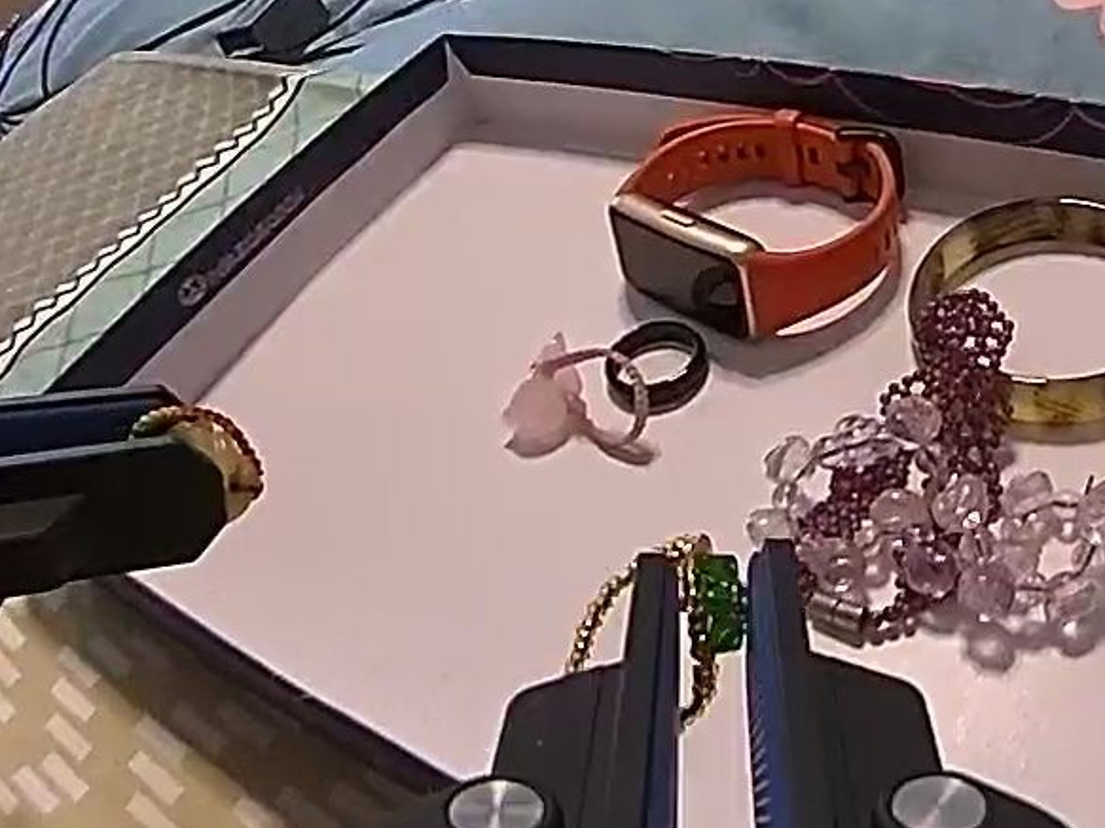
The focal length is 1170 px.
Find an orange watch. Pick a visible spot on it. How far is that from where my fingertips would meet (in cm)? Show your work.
Where the fingertips would meet: pixel (711, 622), depth ~ 12.9 cm
Orange watch: pixel (700, 268), depth ~ 25.2 cm
Forward = object depth - fingertip depth = 25.2 - 12.9 = 12.3 cm
Right of the fingertips ~ -0.2 cm
Down from the fingertips ~ -4.4 cm
Straight-line distance = sqrt(forward**2 + right**2 + down**2) = sqrt(12.3**2 + (-0.2)**2 + (-4.4)**2) = 13.1 cm
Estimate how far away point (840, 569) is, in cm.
20.2
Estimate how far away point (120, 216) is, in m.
0.370
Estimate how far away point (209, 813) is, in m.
0.191
